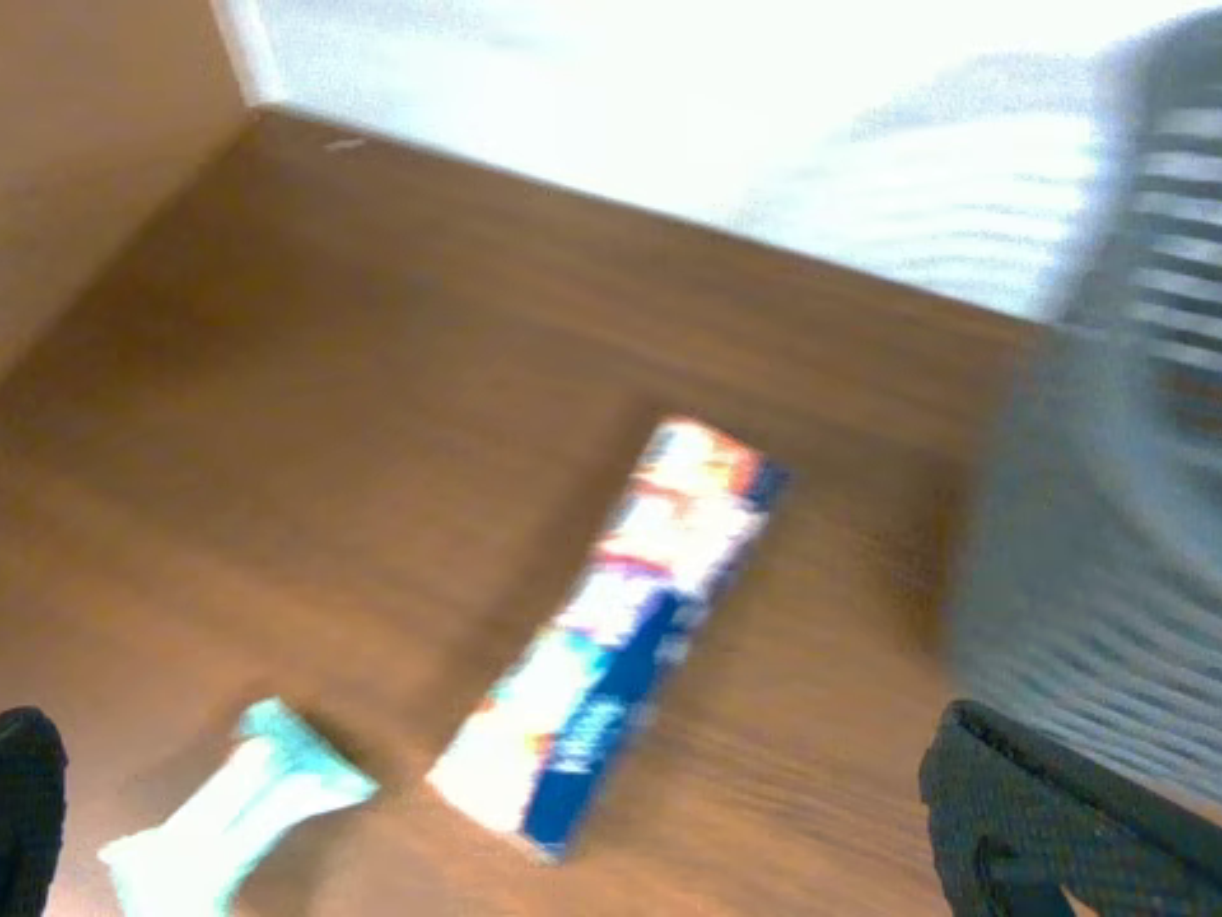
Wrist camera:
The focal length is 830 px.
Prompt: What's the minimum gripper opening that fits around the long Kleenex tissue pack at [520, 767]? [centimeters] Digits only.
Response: 6.9

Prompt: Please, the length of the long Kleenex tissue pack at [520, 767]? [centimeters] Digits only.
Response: 26.6

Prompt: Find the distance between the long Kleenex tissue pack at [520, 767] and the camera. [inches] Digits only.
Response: 16.8

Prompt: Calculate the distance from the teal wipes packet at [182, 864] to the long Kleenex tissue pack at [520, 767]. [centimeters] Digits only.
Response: 17.9

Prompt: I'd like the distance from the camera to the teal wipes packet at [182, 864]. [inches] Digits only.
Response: 16.4

